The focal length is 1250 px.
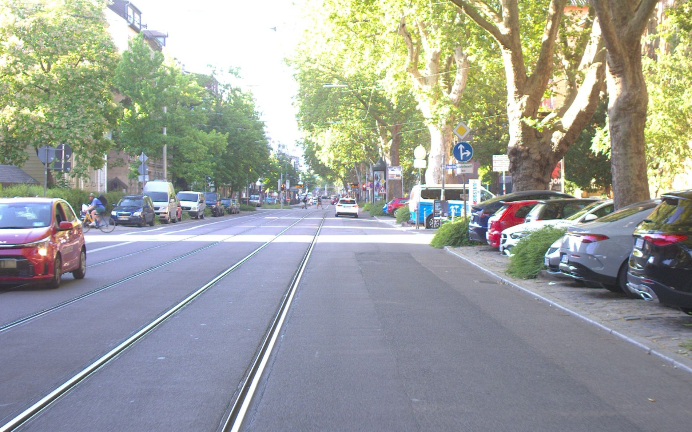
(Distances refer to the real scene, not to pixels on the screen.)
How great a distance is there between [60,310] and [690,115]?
135 feet

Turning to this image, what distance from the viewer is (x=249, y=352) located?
12.1 m

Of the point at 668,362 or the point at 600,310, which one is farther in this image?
the point at 600,310

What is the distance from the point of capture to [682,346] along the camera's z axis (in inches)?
516

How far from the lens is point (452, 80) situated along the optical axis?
235 ft

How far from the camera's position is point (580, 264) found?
739 inches

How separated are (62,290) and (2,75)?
5125cm

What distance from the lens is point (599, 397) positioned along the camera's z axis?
992 cm

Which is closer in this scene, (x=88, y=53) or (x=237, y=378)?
(x=237, y=378)

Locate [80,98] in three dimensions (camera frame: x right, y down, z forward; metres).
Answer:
(-14.75, -6.51, 69.16)

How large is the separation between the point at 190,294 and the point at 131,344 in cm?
618

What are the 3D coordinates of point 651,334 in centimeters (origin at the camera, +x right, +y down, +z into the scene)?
(348, 134, 1419)

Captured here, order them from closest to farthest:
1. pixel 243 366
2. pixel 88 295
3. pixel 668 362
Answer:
pixel 243 366 → pixel 668 362 → pixel 88 295

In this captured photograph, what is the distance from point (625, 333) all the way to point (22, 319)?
7241 millimetres

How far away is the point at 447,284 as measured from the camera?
73.7 ft

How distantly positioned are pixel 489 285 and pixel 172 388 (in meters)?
13.5

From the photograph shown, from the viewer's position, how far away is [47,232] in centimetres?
2038

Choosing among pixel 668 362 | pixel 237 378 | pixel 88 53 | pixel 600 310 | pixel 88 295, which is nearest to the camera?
pixel 237 378

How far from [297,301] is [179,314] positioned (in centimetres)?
283

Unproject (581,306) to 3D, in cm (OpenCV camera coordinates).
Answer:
(337, 129, 1785)

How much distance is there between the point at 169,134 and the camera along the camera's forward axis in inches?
2665

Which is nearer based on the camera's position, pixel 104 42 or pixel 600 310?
pixel 600 310

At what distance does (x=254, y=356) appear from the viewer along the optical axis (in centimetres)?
1180
